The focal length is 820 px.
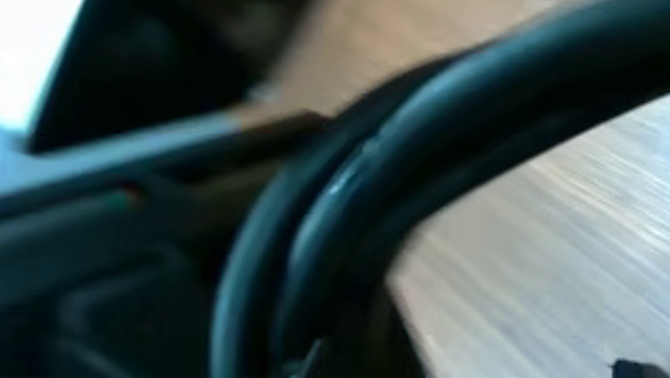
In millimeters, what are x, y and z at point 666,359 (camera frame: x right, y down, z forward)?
(154, 80, 371)

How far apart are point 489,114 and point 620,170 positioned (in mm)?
360

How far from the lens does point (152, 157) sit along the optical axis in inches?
6.00

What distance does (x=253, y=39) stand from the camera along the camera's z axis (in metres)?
0.126

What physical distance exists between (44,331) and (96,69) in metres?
0.036

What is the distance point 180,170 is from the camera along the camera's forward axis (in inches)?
5.94

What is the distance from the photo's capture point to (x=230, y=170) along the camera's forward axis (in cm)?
15.5

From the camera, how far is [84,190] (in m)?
0.143

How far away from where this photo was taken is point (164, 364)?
12.0cm

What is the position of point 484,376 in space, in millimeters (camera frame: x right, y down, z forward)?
(85, 105, 464)

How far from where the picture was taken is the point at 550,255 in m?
0.448

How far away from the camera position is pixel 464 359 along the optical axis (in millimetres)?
481

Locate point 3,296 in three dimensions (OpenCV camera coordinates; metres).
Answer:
(-0.043, 0.014, 0.119)

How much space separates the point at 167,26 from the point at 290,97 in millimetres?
648

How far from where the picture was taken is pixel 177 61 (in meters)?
0.123
